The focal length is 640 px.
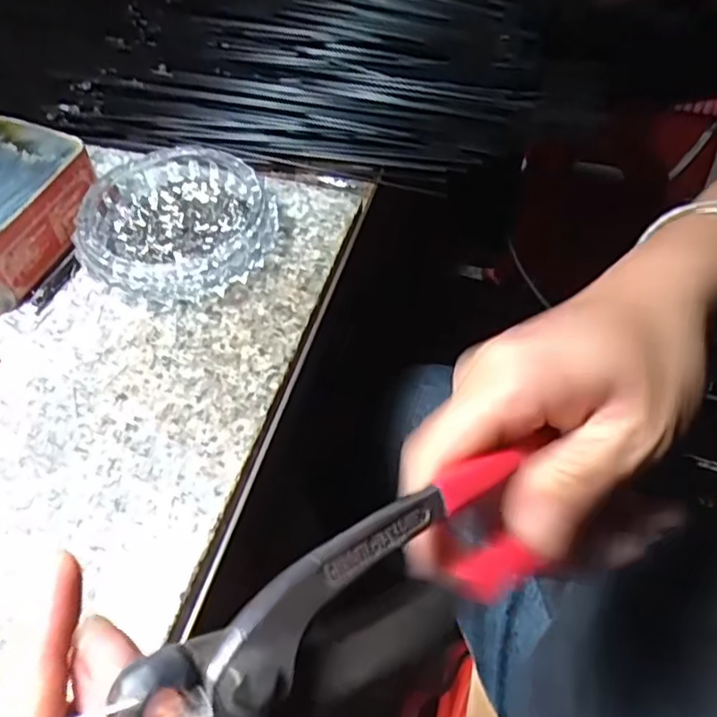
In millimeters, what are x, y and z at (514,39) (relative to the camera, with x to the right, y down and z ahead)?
(132, -270, 546)

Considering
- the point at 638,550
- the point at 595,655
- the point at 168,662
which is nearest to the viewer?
the point at 168,662

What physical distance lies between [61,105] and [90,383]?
0.875 ft

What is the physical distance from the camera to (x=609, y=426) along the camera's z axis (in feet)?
0.623

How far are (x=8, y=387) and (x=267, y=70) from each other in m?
0.336

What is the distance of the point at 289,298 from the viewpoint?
405 millimetres

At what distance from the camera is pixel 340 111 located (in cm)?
51.9

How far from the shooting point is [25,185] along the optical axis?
42.2 cm

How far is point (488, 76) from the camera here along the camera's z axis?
51.6 cm

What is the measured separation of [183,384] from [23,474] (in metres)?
0.093

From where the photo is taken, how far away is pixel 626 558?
19.8 cm

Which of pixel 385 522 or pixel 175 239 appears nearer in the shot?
pixel 385 522

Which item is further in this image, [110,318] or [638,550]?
[110,318]

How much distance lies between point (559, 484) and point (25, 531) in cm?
26.3

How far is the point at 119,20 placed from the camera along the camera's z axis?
553 mm

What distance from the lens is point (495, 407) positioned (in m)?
0.185

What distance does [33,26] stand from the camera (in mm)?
553

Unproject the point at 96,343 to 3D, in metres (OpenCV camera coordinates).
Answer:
(-0.157, -0.009, 0.386)

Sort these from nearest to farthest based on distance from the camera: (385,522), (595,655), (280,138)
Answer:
(385,522) < (595,655) < (280,138)

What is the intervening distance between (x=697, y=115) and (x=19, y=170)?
118.4 centimetres

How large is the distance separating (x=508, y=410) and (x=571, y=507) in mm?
31

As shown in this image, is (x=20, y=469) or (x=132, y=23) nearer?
(x=20, y=469)

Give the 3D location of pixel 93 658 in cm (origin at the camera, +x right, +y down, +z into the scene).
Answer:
(-6.1, 6.9, 14.9)
